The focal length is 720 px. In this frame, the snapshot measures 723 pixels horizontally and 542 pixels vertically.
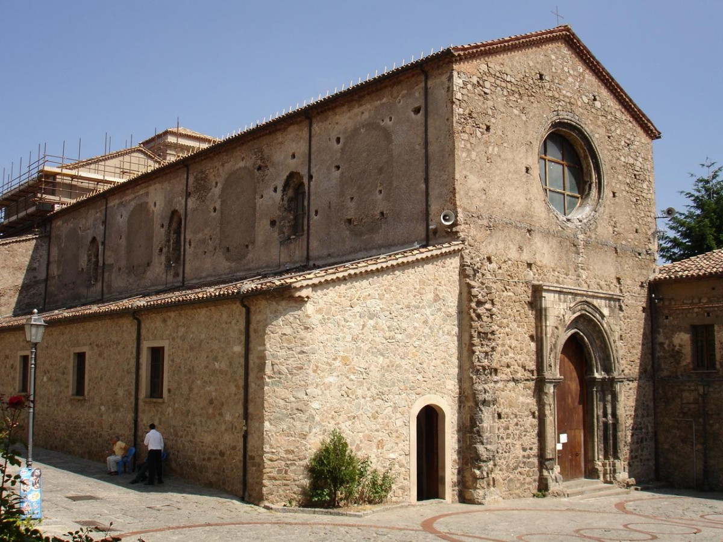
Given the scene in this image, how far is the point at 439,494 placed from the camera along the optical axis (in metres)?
15.0

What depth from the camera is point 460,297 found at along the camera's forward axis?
15469mm

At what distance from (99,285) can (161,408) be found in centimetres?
1253

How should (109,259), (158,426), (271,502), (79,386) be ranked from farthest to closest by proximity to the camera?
1. (109,259)
2. (79,386)
3. (158,426)
4. (271,502)

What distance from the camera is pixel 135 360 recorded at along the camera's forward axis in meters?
18.0

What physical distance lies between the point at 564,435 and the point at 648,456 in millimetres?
3494

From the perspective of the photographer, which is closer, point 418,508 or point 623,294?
point 418,508

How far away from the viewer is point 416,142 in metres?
16.3

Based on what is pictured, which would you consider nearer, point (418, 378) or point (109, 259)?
point (418, 378)

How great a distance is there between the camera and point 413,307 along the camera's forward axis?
14.6m

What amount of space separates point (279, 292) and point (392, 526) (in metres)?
4.50

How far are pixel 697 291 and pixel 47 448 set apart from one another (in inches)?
750

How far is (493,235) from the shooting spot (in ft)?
52.8

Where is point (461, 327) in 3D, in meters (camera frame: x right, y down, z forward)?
(2.14, 1.21, 15.45)

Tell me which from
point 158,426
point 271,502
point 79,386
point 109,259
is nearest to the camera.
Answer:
point 271,502

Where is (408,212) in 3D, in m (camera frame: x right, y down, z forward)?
(1.07, -1.33, 16.30)

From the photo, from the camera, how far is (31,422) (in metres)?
11.5

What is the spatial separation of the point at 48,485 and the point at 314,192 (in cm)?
921

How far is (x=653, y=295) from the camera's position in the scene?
2006cm

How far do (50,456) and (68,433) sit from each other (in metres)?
0.84

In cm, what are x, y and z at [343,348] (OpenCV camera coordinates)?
(-34, 146, 1359)

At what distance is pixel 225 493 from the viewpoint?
14055mm

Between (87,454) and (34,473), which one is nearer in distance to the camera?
(34,473)
